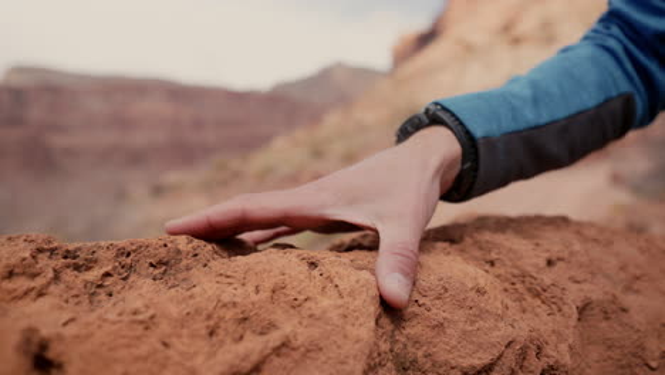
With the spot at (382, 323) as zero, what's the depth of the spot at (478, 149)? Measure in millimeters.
That's about 107 millimeters.
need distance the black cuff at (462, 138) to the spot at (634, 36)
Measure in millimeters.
Somewhere around 200 millimeters.
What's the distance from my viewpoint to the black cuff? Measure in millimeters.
Roughly 454 millimeters from the viewpoint.
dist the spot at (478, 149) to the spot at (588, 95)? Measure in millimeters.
That's roughly 123 millimeters.
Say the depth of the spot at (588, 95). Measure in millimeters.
Roughly 496 millimeters.
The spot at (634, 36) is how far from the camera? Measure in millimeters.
The spot at (634, 36) sits about 511 millimeters away.
